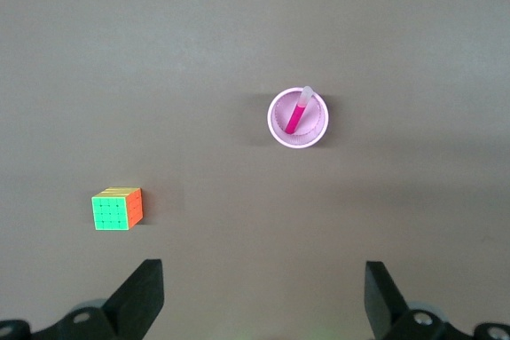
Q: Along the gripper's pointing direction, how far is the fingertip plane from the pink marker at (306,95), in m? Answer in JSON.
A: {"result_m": 0.343}
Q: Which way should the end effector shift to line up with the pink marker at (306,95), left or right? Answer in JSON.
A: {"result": "right"}
